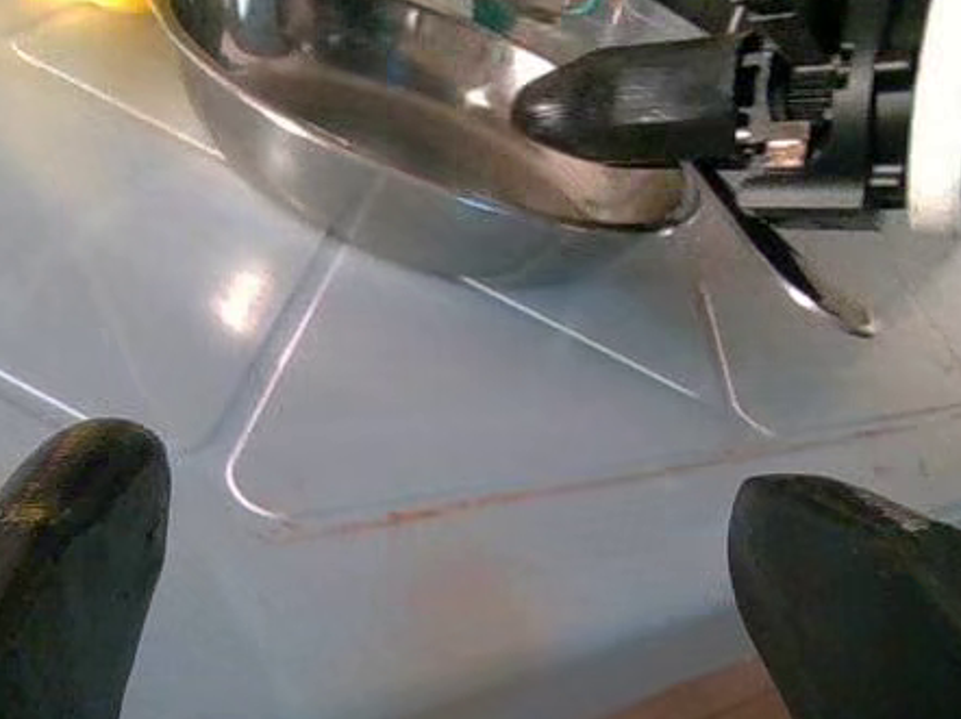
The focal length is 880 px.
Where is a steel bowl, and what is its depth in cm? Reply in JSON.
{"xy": [355, 101], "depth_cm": 27.2}
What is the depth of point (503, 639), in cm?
13.9
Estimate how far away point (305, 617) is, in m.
0.13
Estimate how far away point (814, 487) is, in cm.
9.0
